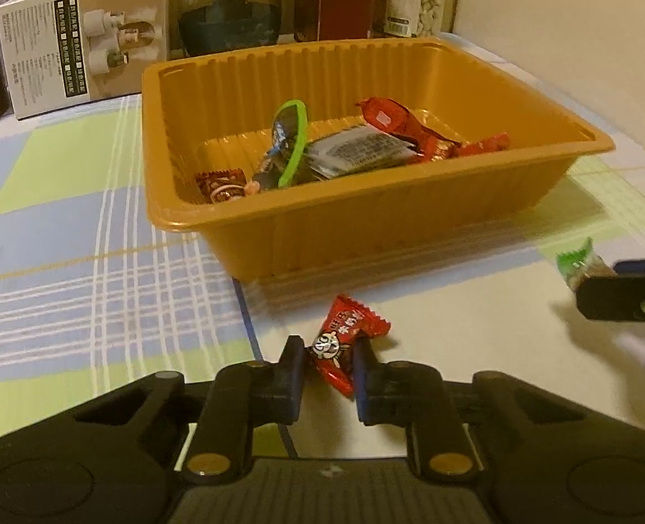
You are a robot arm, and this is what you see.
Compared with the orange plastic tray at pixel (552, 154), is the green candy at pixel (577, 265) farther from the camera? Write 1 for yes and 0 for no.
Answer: 0
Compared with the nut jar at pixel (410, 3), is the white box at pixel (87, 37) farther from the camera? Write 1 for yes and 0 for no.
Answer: 0
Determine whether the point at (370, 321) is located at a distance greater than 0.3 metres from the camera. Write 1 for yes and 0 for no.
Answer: 0
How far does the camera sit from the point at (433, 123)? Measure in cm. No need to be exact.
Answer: around 35 centimetres
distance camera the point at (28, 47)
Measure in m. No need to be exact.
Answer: around 0.30 metres
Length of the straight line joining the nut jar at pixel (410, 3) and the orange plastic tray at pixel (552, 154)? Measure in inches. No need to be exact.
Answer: around 15 inches
